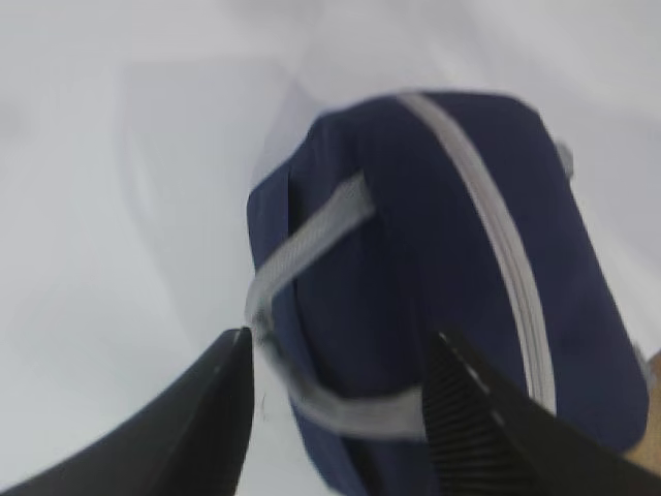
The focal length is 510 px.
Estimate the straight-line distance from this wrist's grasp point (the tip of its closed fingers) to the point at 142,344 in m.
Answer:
0.336

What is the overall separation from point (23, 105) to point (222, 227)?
0.199 metres

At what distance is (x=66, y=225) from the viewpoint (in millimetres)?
424

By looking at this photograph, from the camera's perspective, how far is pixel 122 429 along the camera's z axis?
0.077 metres

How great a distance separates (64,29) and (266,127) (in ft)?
0.651

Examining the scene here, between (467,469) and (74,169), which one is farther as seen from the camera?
(74,169)

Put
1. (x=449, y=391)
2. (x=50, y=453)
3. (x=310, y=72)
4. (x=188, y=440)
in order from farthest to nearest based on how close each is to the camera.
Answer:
1. (x=310, y=72)
2. (x=50, y=453)
3. (x=449, y=391)
4. (x=188, y=440)

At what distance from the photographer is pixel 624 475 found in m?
0.064

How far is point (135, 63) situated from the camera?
0.459 metres

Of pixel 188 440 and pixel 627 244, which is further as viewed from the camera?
pixel 627 244

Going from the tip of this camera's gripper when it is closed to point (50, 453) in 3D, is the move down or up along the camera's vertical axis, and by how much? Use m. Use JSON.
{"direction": "down", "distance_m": 0.134}

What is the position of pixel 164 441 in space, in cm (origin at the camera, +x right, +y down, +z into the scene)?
(-2.4, 3.0, 7.3)

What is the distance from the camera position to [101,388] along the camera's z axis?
0.403 metres

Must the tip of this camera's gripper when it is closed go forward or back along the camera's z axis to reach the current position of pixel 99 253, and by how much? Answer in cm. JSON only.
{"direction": "forward", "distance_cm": 30.3}

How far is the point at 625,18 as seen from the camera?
0.536 m

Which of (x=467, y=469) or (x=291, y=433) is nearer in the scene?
(x=467, y=469)

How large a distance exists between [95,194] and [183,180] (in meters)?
0.072

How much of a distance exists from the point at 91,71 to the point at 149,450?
1.501ft

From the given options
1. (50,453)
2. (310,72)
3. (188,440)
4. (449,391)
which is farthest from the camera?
(310,72)

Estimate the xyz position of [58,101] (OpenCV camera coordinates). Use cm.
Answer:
(-23.5, -11.2, 44.3)

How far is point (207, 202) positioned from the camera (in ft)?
1.451

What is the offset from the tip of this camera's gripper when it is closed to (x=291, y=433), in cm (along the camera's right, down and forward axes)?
(-3.4, 12.8, 29.3)

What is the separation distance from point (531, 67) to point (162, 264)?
39.8cm

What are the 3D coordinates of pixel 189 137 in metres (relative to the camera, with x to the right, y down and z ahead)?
(-0.125, -0.083, 0.452)

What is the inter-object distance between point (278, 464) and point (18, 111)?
0.367 metres

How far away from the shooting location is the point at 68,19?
1.506 feet

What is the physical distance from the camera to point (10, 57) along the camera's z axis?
445 millimetres
